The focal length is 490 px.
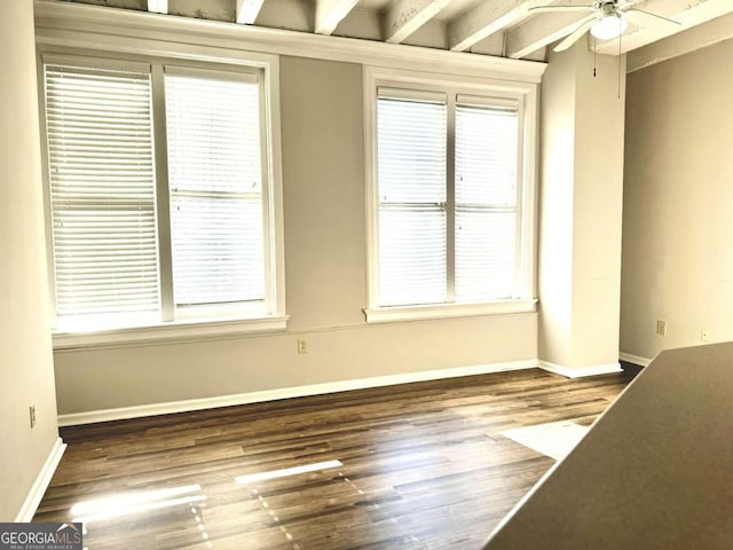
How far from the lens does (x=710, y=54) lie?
411 centimetres

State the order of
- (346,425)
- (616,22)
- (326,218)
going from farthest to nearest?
(326,218) > (346,425) > (616,22)

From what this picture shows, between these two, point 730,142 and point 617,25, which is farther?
point 730,142

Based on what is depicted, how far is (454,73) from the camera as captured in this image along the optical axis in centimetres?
427

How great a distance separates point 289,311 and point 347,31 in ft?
7.38

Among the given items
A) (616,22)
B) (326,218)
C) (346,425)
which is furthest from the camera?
(326,218)

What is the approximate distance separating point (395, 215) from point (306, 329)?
1.22 metres

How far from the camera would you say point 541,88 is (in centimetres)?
454

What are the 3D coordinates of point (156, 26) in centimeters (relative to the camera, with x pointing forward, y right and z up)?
(341, -145, 171)

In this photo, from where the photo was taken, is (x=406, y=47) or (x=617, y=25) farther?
(x=406, y=47)

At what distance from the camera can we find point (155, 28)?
11.2 ft

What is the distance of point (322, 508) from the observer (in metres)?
2.32

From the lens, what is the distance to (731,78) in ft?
13.0

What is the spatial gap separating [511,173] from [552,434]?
2440mm

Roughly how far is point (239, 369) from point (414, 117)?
2.53 metres

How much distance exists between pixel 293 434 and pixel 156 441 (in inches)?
33.8

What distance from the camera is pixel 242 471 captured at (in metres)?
2.70

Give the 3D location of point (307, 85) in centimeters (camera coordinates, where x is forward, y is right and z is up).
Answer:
(383, -46, 147)

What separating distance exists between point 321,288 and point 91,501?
2.11 m

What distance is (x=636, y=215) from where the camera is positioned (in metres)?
4.81

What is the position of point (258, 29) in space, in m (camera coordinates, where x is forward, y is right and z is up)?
(3.62, -0.79, 1.80)

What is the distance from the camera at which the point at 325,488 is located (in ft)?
8.19

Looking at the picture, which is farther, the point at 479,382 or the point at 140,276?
the point at 479,382
